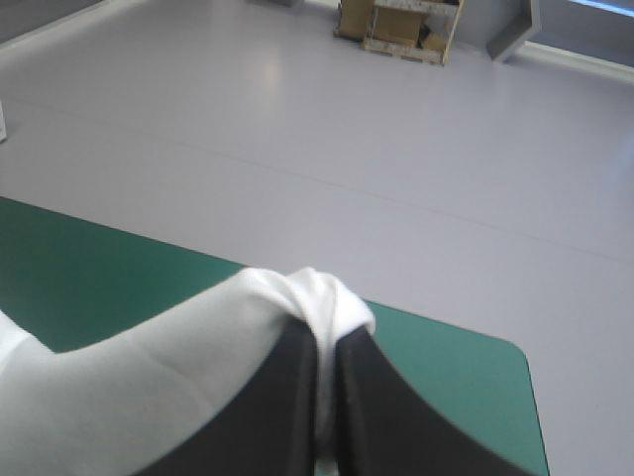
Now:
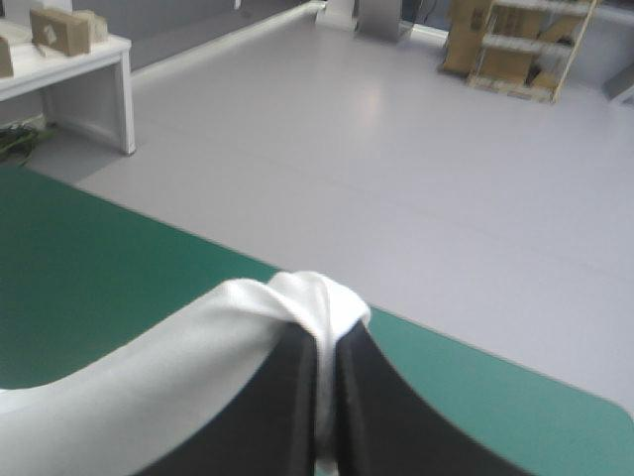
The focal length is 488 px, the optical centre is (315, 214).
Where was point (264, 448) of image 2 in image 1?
on the gripper
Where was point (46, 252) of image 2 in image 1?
out of view
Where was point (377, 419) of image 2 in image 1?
on the gripper
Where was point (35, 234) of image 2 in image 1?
out of view
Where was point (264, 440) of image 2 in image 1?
on the gripper
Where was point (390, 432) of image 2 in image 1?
on the gripper
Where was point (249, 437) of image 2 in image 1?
on the gripper
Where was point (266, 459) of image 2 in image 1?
on the gripper
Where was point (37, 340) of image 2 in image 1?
out of view
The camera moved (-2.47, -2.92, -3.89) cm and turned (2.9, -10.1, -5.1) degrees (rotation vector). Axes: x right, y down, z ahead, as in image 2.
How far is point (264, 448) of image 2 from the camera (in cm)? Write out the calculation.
Same point in image 1: it moves with the camera, so can't triangulate
Depth by eye ≈ 6.5 cm
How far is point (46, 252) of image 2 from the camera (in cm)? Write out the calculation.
Same point in image 1: out of view, so can't triangulate
Depth by eye ≈ 80.9 cm
